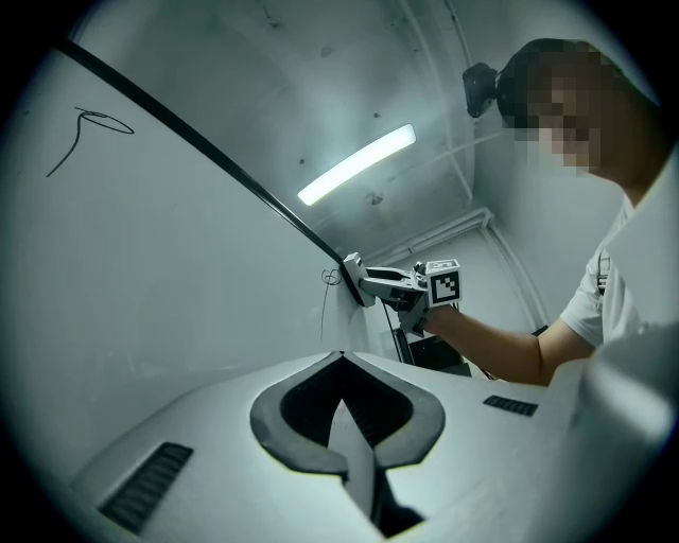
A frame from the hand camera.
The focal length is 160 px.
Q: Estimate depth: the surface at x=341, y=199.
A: 2151 millimeters, roughly.
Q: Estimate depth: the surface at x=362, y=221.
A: 2666 millimeters, roughly.
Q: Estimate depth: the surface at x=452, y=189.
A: 2241 millimeters, roughly.
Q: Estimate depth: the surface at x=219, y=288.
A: 93 millimeters, roughly.
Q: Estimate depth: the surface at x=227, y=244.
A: 111 millimeters, roughly.
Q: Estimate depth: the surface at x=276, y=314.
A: 131 millimeters, roughly.
